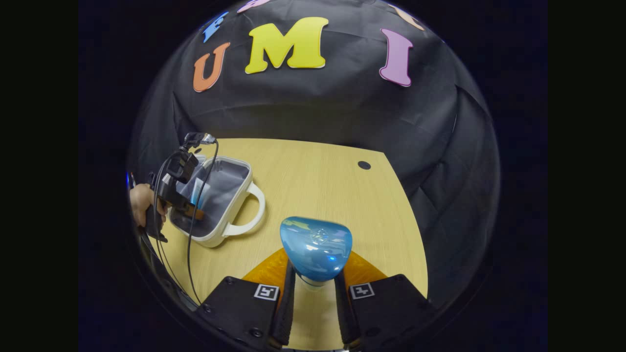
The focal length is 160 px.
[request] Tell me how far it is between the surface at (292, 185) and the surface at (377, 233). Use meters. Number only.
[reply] 0.289
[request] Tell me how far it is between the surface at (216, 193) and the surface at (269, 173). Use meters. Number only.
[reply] 0.188
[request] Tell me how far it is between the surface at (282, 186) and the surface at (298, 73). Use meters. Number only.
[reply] 0.496
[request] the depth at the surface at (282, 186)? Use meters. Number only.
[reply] 0.476
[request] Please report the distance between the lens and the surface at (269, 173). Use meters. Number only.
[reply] 0.514
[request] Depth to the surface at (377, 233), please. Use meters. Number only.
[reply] 0.376
